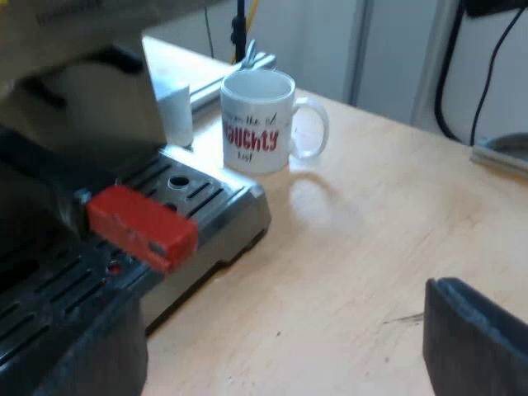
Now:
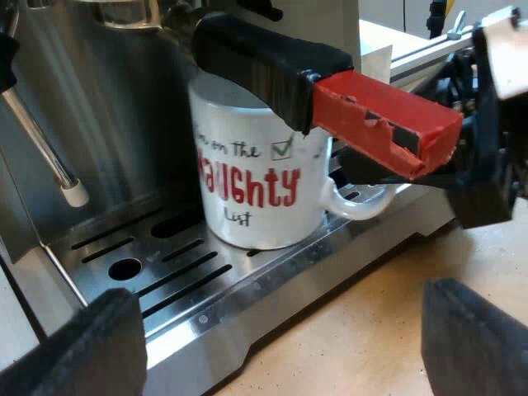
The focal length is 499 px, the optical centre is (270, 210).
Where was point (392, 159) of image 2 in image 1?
[150, 261]
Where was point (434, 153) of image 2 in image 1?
[179, 254]
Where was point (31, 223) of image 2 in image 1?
out of view
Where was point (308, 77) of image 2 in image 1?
[82, 196]
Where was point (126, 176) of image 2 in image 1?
out of view
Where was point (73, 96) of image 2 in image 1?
out of view
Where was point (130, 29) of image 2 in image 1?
out of view
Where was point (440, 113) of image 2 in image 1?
[180, 226]
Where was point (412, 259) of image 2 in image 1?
[220, 281]
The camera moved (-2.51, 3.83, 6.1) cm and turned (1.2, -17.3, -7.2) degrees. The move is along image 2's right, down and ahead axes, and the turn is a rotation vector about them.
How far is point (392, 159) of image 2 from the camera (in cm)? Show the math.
Same point in image 1: (150, 261)
Lens distortion: small
Without the rotation = (150, 261) rotated by (-1.2, 17.3, 7.2) degrees = (297, 264)
Shift in y = 264 − 159 = 105 px
Pixels from centre = 264 − 210 = 54 px
Depth = (focal length × move down − pixels from centre × move ahead) / shift = (499 × 3.83 − 54 × 6.1) / 105 = (1911.17 − 329.4) / 105 = 1581.77 / 105 = 15.1 cm
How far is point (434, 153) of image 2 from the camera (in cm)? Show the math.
Same point in image 1: (179, 254)
Lens distortion: small
Without the rotation = (179, 254) rotated by (-1.2, 17.3, 7.2) degrees = (325, 262)
Shift in x = 325 − 434 = -109 px
Pixels from centre = 325 − 270 = 55 px
Depth = (focal length × move right − pixels from centre × move ahead) / shift = (499 × (-2.51) − 55 × 6.1) / (-109) = (-1252.49 − 335.5) / (-109) = -1587.99 / (-109) = 14.6 cm
